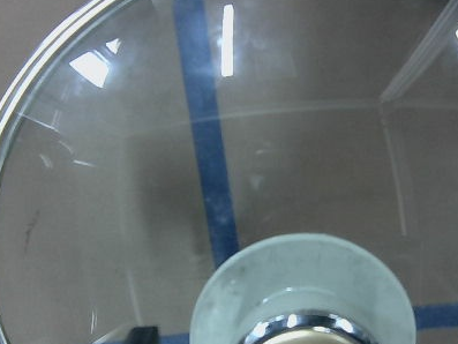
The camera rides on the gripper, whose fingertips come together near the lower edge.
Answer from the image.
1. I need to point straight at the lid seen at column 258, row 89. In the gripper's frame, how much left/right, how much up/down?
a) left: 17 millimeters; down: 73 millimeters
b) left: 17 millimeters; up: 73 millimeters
b)
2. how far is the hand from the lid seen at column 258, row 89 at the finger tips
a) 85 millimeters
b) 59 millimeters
a)
